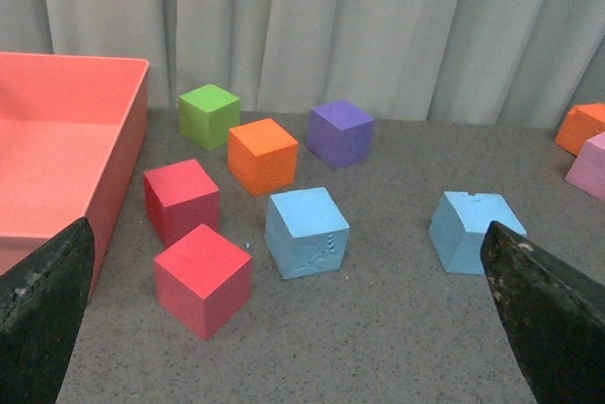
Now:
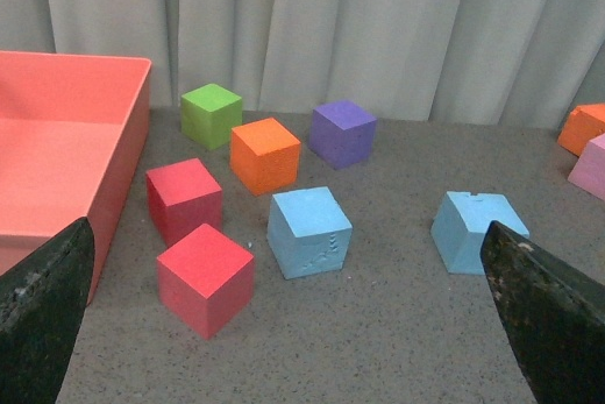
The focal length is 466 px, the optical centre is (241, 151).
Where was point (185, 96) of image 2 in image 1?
[183, 96]
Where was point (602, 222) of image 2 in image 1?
[599, 222]
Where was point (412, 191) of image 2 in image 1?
[410, 191]
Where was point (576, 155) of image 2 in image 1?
[574, 155]
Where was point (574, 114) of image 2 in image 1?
[571, 114]
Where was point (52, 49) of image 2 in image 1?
[50, 50]
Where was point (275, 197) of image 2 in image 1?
[272, 197]
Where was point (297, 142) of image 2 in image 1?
[294, 143]
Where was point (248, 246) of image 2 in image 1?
[246, 246]
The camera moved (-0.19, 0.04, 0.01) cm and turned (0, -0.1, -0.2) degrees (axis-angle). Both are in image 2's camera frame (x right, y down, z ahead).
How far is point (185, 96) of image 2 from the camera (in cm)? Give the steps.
Match in image 1: (183, 96)
Lens distortion: small
Without the rotation = (183, 96) rotated by (0, 0.1, 0.2) degrees = (184, 96)
Disparity in x = 184 - 185 = -1 px, too small to triangulate
Depth by eye ≈ 62.5 cm
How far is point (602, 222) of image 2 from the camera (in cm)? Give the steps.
Match in image 1: (599, 222)
Lens distortion: small
Without the rotation = (599, 222) rotated by (0, 0.1, 0.2) degrees = (600, 223)
Disparity in x = 600 - 602 = -2 px, too small to triangulate
Depth by eye ≈ 54.7 cm
